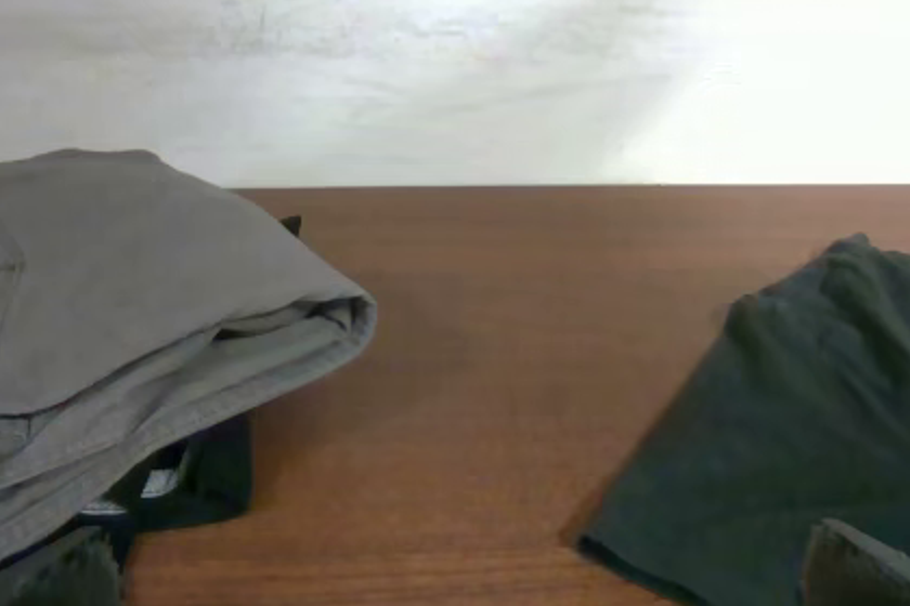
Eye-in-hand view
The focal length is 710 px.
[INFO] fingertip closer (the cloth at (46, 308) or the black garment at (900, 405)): The cloth
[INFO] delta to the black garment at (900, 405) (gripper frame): Right: 22.0 cm, then down: 12.6 cm, then forward: 22.7 cm
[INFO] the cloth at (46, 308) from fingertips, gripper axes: Left: 18.2 cm, then down: 6.0 cm, then forward: 20.3 cm
